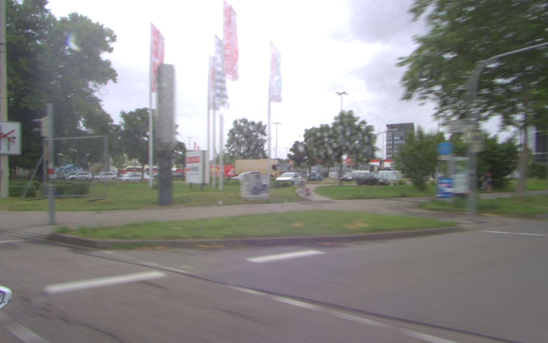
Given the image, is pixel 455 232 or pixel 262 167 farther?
pixel 262 167

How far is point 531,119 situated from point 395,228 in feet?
37.0

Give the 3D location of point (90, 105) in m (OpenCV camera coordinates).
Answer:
(-19.04, -6.60, 31.12)

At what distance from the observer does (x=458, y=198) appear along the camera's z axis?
12117 mm

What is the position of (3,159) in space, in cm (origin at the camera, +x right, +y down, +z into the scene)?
(-2907, -120, 3232)

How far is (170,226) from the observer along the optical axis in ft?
24.7

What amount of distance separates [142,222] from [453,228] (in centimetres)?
849

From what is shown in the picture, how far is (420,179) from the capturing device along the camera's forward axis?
73.7 ft

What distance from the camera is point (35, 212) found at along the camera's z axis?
10728mm

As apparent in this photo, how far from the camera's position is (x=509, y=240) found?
282 inches

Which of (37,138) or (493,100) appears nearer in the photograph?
(493,100)

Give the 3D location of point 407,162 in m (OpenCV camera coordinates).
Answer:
(10.44, -0.67, 23.30)

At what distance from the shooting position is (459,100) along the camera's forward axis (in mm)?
15636

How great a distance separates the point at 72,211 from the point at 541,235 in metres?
14.6

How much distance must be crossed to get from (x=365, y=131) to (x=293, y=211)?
2093 centimetres

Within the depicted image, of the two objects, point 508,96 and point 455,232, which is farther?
point 508,96

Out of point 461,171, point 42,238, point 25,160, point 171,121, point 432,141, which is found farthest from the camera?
point 25,160

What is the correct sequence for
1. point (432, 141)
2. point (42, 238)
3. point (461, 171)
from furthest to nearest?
point (432, 141) → point (461, 171) → point (42, 238)

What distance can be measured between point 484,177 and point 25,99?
140 feet

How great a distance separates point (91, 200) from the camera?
13.4 metres

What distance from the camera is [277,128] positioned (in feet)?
223

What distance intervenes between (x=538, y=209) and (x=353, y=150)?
1662 cm

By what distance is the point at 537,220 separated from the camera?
10625 millimetres
